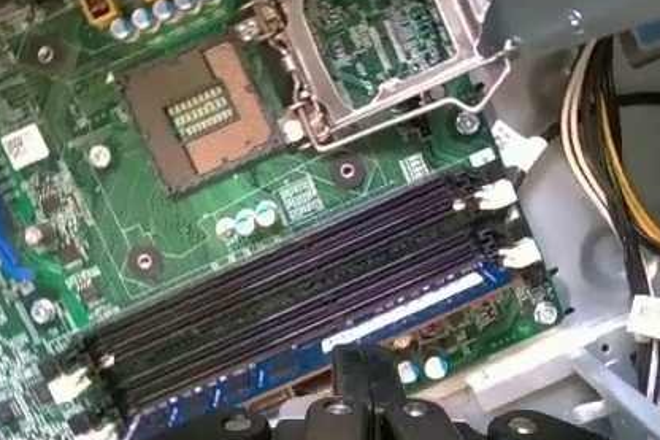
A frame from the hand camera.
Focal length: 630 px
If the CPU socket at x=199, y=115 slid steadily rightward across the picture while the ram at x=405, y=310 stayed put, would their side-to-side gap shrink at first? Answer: yes
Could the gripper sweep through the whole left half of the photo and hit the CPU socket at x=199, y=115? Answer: yes
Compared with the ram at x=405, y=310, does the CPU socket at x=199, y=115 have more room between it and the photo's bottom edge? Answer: yes
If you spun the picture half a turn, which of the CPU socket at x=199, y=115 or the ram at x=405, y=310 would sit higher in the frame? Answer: the ram
